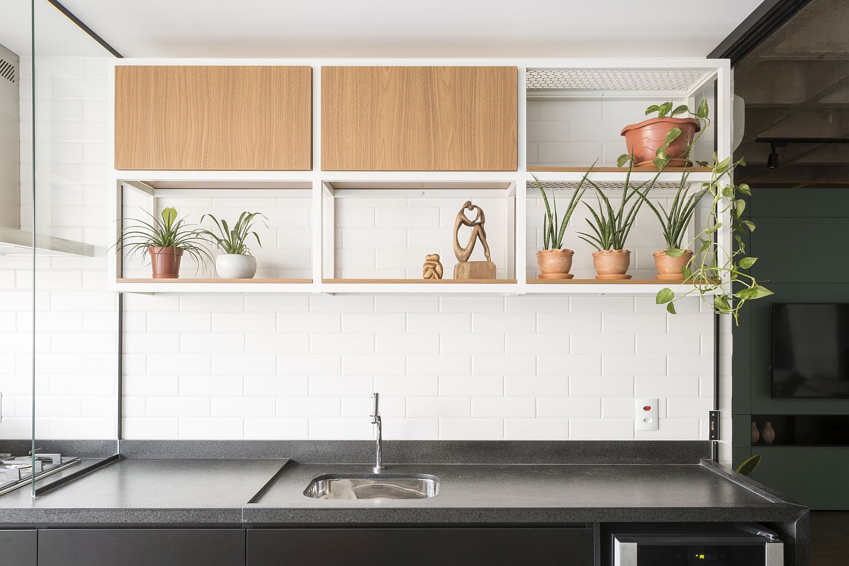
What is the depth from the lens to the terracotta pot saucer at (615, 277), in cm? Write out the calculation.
Opposite edges: (595, 277), (631, 277)
True span across the view ≈ 12.5 cm
Span in the image = 631 − 595 = 36 px
Focal length ≈ 560 px
Distance = focal length × true span / span in the image = 560 × 12.5 / 36 = 194.4 cm
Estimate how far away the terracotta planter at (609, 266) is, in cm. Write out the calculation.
Opposite edges: (593, 264), (629, 264)
True span across the view ≈ 12.5 cm
Span in the image = 629 − 593 = 36 px
Distance = focal length × true span / span in the image = 560 × 12.5 / 36 = 194.4 cm
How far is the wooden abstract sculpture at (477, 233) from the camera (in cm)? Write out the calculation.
Opposite edges: (469, 201), (470, 280)
True span across the view ≈ 27.9 cm
Span in the image = √((470 − 469)² + (280 − 201)²) = 79 px
Distance = focal length × true span / span in the image = 560 × 27.9 / 79 = 197.8 cm
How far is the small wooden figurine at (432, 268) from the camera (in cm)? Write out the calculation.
Opposite edges: (432, 253), (432, 279)
True span across the view ≈ 9.1 cm
Span in the image = 279 − 253 = 26 px
Distance = focal length × true span / span in the image = 560 × 9.1 / 26 = 196.0 cm
